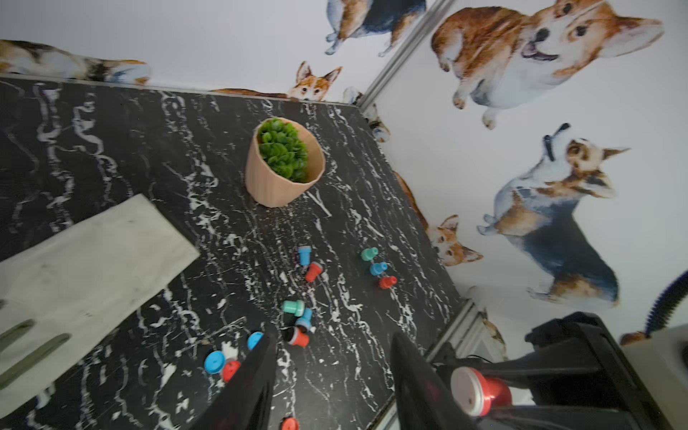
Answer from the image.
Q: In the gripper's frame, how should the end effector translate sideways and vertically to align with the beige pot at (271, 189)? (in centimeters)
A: left by 11.5 cm, down by 7.3 cm
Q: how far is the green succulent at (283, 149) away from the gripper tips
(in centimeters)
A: 36.5 cm
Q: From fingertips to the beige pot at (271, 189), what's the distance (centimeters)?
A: 36.0 cm
